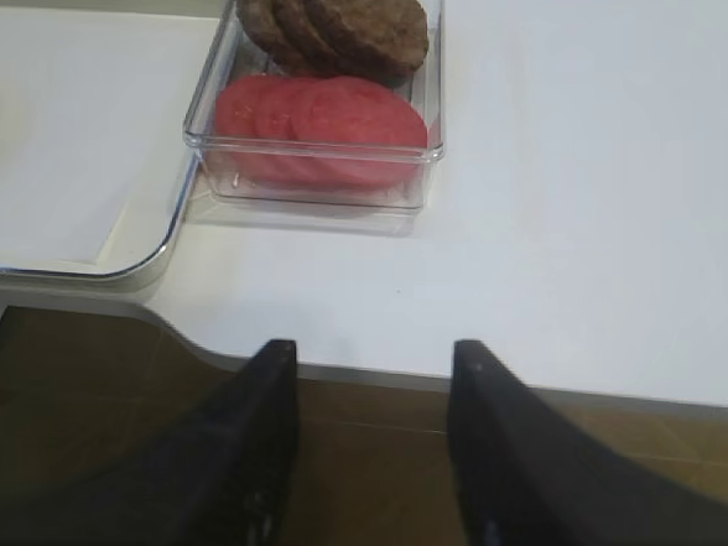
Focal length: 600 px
Input: Camera-to-point at (x=230, y=510) range?
Output: 7.2cm.
Input: Is the point at (x=695, y=95) farther from the camera than the point at (x=639, y=258)?
Output: Yes.
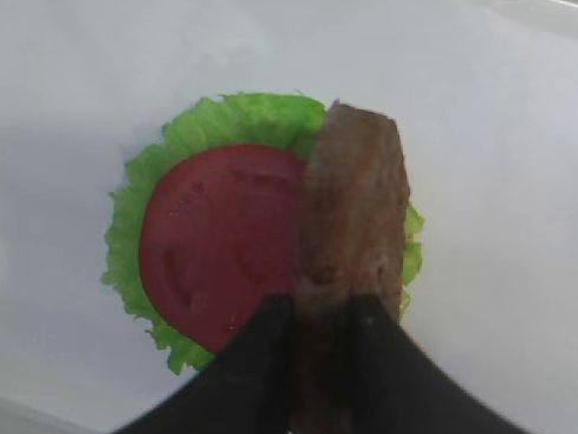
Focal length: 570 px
Input: Camera-to-point at (x=8, y=209) range?
Output: 26.0cm.
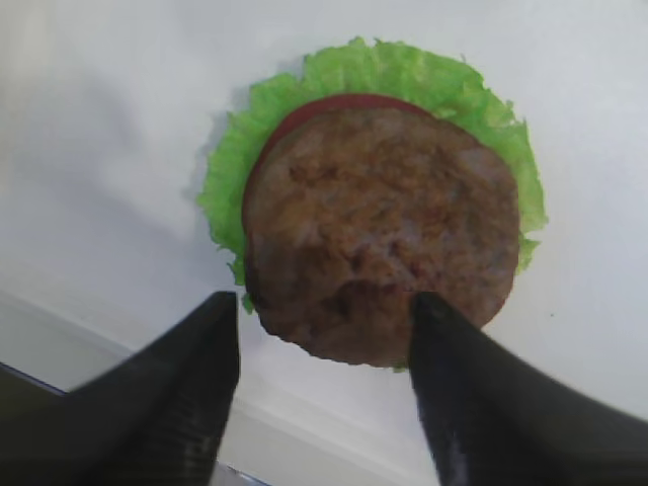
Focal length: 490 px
Input: Camera-to-point at (x=204, y=224) range?
Output: 21.2cm.
